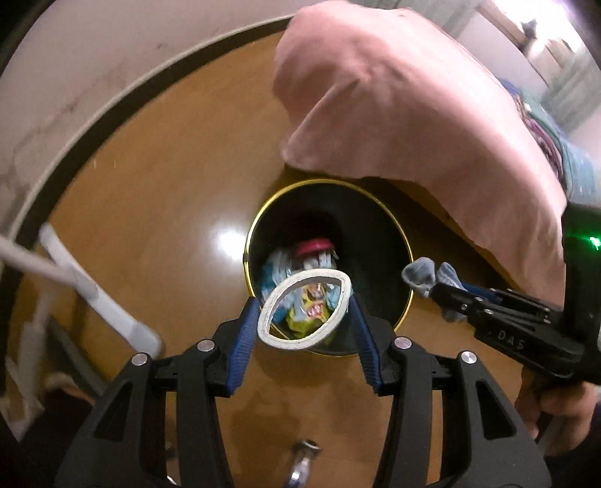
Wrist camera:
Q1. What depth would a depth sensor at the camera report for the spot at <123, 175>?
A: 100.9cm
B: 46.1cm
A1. B

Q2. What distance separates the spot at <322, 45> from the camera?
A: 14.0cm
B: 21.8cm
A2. B

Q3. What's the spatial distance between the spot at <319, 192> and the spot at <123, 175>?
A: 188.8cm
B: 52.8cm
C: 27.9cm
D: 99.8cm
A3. B

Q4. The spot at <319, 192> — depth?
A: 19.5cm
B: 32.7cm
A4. B

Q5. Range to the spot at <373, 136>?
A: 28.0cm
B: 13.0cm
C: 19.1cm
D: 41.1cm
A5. A

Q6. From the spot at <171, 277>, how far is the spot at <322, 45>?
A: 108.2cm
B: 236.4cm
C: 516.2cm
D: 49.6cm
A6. D

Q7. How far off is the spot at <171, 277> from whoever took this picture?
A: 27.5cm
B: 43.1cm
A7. B

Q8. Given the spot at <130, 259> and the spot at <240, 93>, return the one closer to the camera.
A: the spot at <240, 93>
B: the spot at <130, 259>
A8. B

